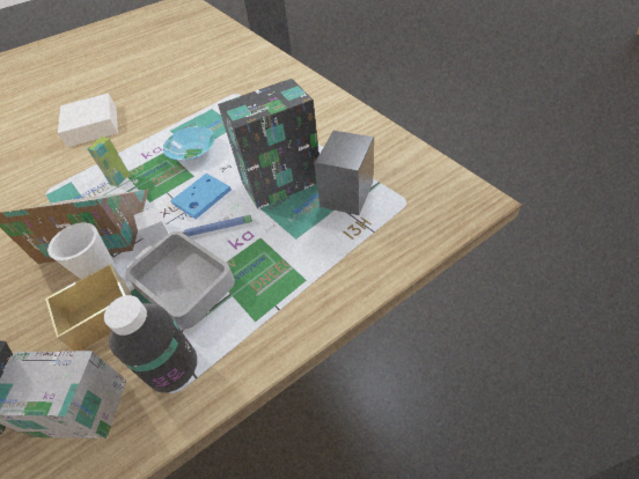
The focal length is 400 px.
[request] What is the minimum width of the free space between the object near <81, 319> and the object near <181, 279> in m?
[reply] 0.007 metres
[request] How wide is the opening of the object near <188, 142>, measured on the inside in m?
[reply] 0.081 metres
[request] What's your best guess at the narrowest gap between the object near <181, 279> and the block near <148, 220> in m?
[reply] 0.024 metres
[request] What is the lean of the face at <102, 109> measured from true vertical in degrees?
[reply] 89 degrees
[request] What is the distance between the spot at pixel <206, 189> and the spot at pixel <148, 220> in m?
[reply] 0.097 metres
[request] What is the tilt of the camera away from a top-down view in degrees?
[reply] 38 degrees
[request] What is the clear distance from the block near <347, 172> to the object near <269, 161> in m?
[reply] 0.014 metres
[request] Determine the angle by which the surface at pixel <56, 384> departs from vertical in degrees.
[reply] 90 degrees
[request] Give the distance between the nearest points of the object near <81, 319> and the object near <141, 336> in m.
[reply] 0.052 metres
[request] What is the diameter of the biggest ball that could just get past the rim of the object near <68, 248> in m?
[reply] 0.047 metres
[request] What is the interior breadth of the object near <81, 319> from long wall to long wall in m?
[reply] 0.055 metres
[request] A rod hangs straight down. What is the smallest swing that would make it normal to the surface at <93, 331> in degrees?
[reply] 90 degrees
